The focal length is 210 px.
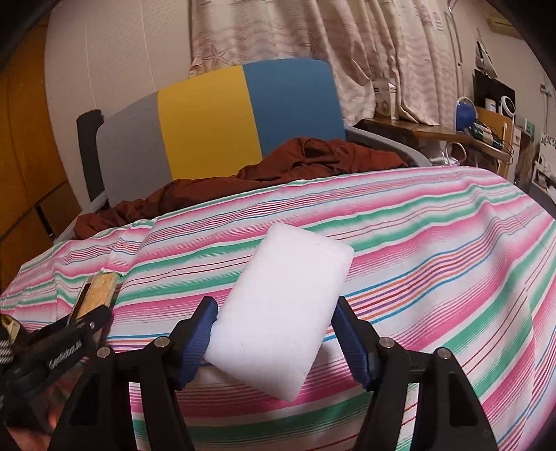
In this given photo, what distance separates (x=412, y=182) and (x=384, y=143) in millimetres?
362

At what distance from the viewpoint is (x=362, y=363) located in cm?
6.6

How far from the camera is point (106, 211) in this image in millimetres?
454

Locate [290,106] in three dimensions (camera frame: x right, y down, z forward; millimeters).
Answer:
(70, -544, 725)

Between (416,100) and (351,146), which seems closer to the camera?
(351,146)

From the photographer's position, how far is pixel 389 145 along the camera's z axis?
54.9 cm

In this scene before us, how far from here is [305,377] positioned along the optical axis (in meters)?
0.09

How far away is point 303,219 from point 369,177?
17.1cm

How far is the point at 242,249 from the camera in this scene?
228 mm

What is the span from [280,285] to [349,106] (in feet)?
3.68

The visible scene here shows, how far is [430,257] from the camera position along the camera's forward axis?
0.17 m

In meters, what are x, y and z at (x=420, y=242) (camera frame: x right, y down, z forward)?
(0.159, 0.000, 0.191)

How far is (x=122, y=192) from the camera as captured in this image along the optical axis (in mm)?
774

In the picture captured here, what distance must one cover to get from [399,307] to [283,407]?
11.4cm

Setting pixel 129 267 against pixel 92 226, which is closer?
pixel 129 267

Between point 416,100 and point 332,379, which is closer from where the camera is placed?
point 332,379

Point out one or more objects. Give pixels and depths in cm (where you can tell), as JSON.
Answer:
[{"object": "white foam block", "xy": [285, 305], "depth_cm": 10.5}, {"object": "brown garment", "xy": [243, 173]}]

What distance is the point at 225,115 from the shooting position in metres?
0.70
